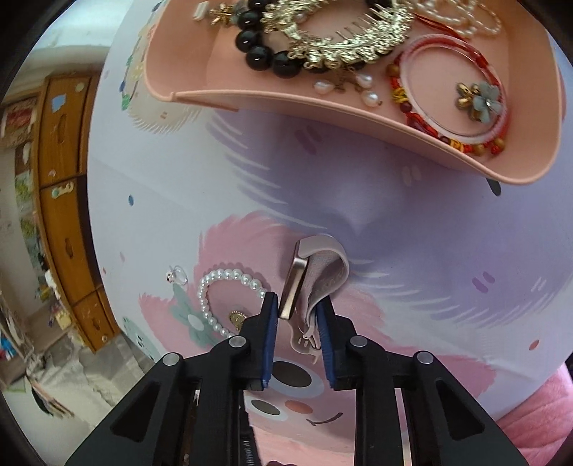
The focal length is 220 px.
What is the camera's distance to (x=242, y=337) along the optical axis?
0.08 m

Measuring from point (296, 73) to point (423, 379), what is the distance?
13.4 centimetres

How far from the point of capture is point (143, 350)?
12.67 inches

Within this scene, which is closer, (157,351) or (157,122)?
(157,122)

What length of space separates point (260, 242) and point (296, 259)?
0.03m

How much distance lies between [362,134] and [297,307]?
3.88 inches

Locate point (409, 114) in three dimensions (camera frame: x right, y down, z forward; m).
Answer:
(0.050, -0.057, 0.074)

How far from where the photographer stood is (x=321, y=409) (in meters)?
0.19

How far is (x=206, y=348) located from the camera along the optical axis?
20.4cm

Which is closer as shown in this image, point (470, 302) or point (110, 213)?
point (470, 302)

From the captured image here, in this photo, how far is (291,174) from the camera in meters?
0.11

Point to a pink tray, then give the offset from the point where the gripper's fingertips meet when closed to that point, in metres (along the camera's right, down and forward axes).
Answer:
[358,104], offset (0.027, -0.099, -0.049)

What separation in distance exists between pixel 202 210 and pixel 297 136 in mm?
77

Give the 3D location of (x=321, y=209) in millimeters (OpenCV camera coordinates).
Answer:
(13, -18, 108)

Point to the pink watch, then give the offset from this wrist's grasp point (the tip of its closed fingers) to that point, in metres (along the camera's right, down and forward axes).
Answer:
(315,276), offset (0.010, -0.021, -0.014)

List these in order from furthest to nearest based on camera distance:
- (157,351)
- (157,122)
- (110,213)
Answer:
(157,351), (110,213), (157,122)

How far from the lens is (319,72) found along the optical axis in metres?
0.08

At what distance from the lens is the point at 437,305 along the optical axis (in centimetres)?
10.5

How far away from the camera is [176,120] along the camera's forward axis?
0.372ft
